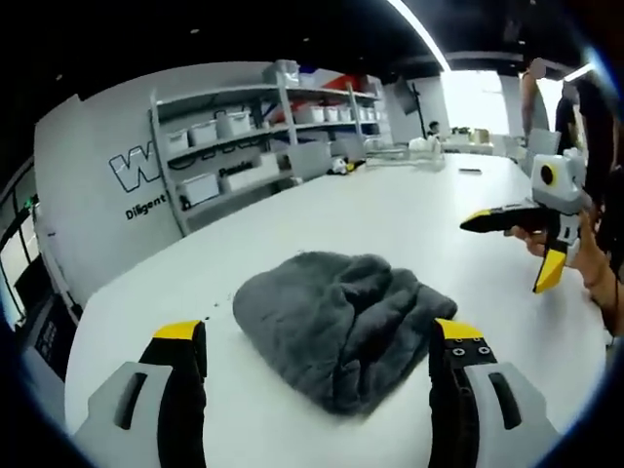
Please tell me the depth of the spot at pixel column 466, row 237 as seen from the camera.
33.3 cm.
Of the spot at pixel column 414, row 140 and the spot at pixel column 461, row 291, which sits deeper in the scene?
The spot at pixel column 414, row 140.
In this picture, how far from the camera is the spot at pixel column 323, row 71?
331.8 cm.
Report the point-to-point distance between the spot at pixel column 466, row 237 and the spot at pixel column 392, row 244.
15.9 cm.
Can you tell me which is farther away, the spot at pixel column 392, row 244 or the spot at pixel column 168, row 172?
The spot at pixel column 168, row 172.
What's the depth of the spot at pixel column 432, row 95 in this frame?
420.4 cm.
